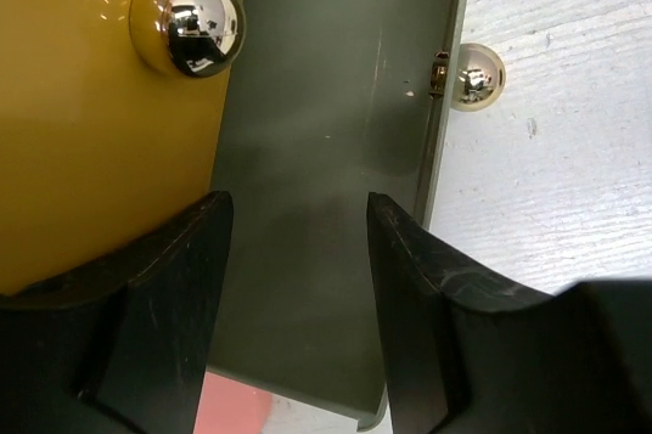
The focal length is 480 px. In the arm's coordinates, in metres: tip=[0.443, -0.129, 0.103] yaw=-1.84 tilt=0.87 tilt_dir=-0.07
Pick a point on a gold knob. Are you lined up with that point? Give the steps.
Gold knob: at (187, 20)
Going straight down, the gripper lands at: (319, 191)
Offset right in the image ~ -0.005 m
Offset up in the image ~ 0.044 m
Image right, in the arm's axes = (cos(yaw), sin(yaw)) = (cos(-1.84), sin(-1.84)) = (-0.266, -0.964)
Image up, in the arm's axes = (-sin(yaw), cos(yaw)) = (0.964, -0.266)
Move = offset right * image right + offset up * image up = -0.005 * (-0.266, -0.964) + 0.044 * (0.964, -0.266) = (0.044, -0.007) m
Target = tip + move = (0.443, -0.129) + (0.044, -0.007) = (0.487, -0.136) m
Length of the move = sqrt(0.044**2 + (-0.007)**2) = 0.045 m
Lined up (within 0.02 m)? 0.045 >= 0.02, so no
